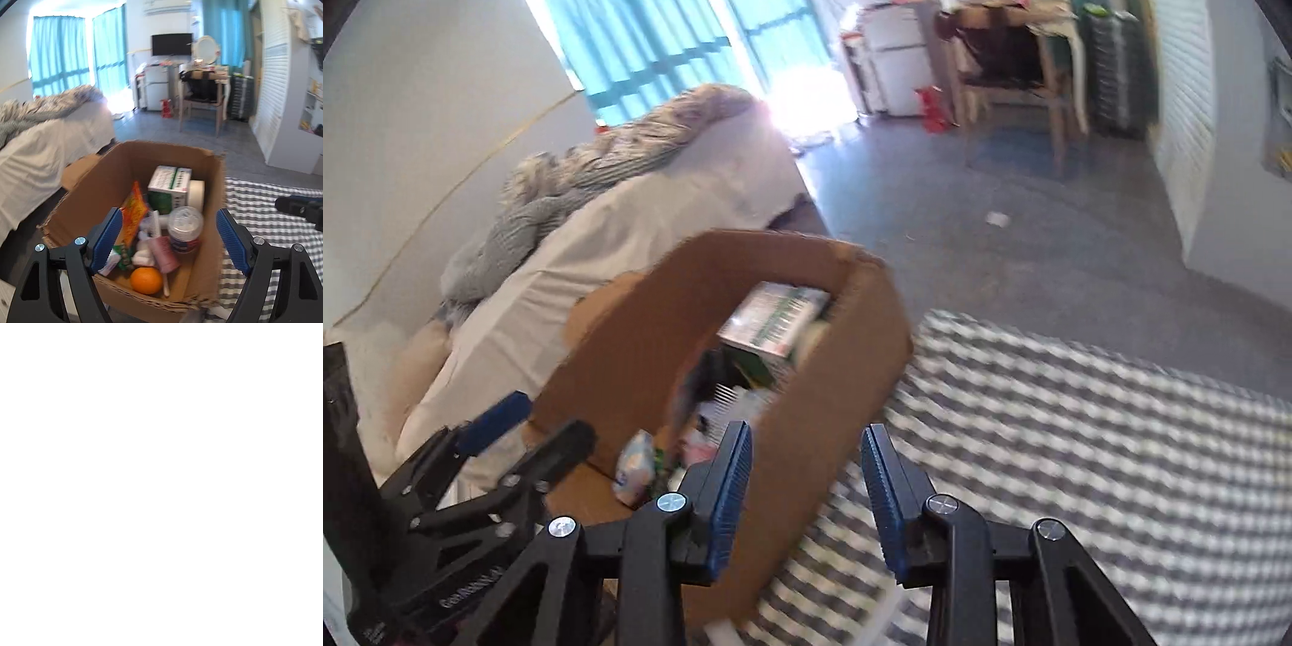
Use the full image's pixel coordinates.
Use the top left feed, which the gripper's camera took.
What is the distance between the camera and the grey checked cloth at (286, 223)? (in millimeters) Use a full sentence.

From the lens, the grey checked cloth at (286, 223) is about 230 mm away.

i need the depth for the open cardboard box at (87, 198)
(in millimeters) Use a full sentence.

Relative to the camera, the open cardboard box at (87, 198) sits at a depth of 256 mm.

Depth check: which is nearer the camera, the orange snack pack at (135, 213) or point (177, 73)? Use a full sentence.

Comparing the orange snack pack at (135, 213) with point (177, 73), the nearer to the camera is the orange snack pack at (135, 213).

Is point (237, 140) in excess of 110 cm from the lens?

yes

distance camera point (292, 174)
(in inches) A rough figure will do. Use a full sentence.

Point (292, 174) is at a depth of 42 in.

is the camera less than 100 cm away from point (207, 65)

no

